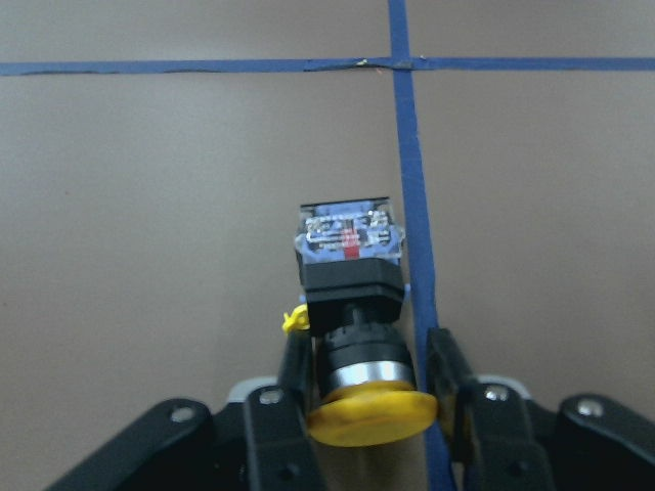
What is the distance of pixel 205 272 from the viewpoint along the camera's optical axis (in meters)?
0.186

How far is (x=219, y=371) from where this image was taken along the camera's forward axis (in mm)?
166

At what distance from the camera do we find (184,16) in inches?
10.60

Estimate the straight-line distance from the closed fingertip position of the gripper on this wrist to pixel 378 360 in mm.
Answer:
28

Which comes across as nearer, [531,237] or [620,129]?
[531,237]

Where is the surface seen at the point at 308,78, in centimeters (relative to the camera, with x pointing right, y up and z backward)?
(-1.4, 8.4, -24.3)

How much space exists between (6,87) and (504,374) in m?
0.267

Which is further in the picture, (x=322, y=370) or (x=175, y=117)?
(x=175, y=117)

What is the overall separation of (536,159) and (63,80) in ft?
0.771

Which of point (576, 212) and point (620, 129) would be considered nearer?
point (576, 212)

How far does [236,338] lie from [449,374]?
8.1cm

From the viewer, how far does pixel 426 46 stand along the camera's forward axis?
0.255 meters

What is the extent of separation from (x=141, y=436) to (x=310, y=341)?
6.0 cm

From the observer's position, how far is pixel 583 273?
18.5 cm

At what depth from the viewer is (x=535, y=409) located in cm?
10.9

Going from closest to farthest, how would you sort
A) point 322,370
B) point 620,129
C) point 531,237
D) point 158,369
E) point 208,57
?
point 322,370 → point 158,369 → point 531,237 → point 620,129 → point 208,57

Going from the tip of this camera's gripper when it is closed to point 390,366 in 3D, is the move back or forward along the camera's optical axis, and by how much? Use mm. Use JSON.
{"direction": "back", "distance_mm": 28}

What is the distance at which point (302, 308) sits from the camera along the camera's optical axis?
15.4cm

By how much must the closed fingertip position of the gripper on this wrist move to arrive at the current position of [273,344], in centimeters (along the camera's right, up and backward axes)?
(-3.4, 0.3, -1.2)

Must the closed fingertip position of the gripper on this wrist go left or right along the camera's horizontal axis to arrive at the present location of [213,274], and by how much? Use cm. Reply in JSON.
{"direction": "left", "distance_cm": 5.9}

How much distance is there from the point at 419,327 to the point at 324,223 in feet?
0.172

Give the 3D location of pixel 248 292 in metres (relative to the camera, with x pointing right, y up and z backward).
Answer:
(-0.033, -0.018, -0.182)

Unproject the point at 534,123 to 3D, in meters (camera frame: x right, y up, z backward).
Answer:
(0.094, 0.057, -0.227)

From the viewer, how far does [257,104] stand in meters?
0.234

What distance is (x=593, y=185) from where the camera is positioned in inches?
8.16

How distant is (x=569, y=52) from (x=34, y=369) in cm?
28.5

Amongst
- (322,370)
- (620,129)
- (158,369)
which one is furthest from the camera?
(620,129)
